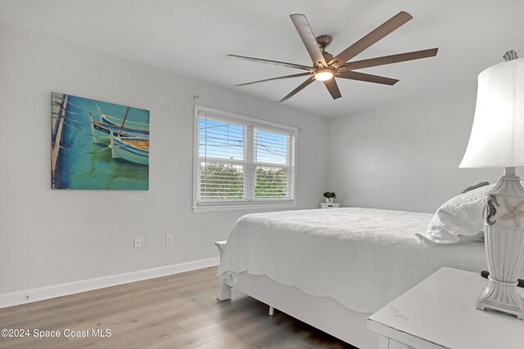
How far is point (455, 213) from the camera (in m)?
1.268
